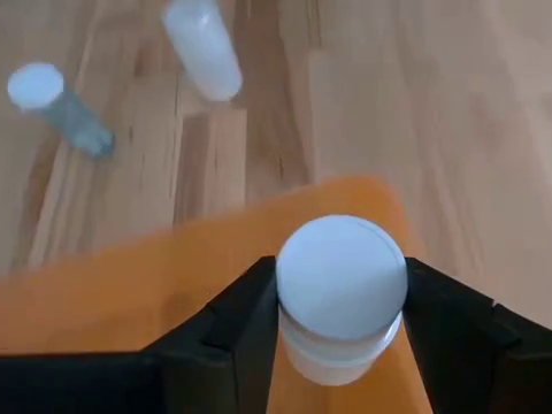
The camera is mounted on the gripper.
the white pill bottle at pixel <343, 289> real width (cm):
3
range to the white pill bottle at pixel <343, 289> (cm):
9
